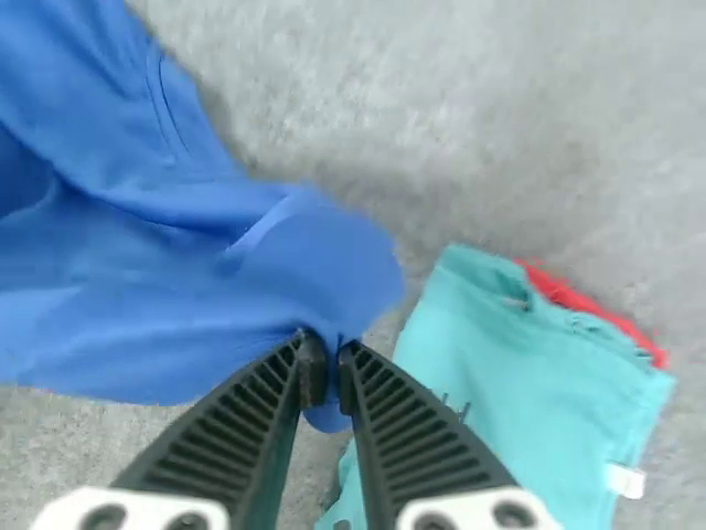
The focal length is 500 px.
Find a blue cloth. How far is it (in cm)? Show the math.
Location: (565, 398)
Opposite edges: (431, 274), (633, 466)
Apparent size = sqrt((633 - 431)^2 + (466 - 274)^2) = 279 px
Physical size: about 14.9 cm
Depth = focal length * physical size / apparent size = 500 * 14.9 / 279 = 26.7 cm
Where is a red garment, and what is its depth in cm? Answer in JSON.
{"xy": [555, 289], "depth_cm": 31.4}
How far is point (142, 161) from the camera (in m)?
0.260
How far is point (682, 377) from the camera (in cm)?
34.4
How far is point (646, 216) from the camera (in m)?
0.344
